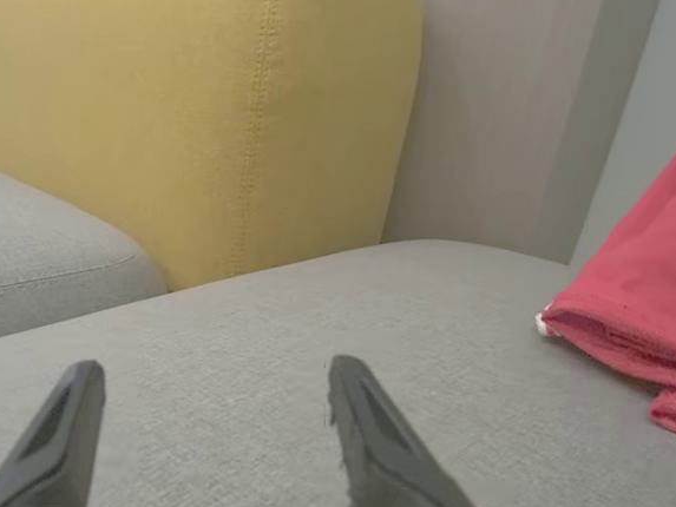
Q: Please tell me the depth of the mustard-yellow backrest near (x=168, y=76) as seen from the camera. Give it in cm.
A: It's roughly 59.8cm from the lens.
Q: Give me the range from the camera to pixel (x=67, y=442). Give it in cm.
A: 7.5cm from the camera.
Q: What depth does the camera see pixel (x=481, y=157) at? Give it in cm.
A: It's 76.8cm away.
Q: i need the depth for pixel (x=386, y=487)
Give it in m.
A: About 0.078m.
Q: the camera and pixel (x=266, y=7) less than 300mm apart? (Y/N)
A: N
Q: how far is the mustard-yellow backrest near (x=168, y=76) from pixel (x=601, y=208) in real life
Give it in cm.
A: My estimate is 67.1cm.
